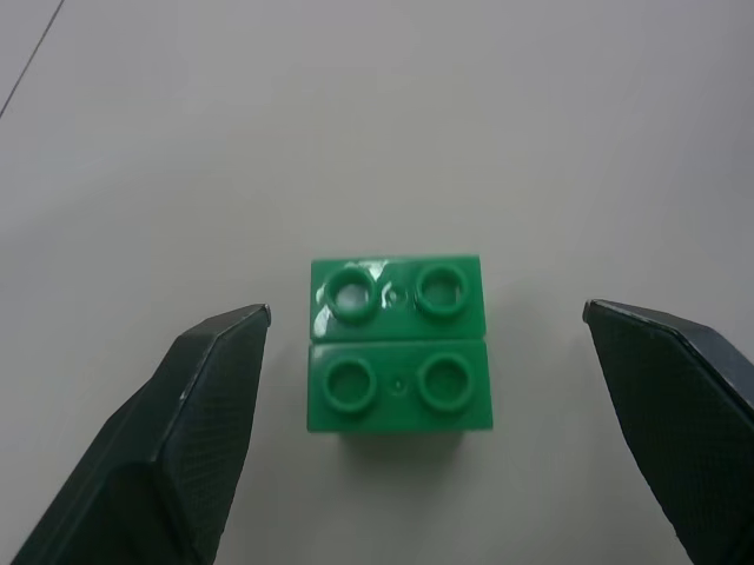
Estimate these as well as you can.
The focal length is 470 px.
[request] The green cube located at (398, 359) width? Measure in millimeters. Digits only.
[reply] 35
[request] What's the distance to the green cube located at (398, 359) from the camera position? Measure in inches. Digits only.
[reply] 3.5
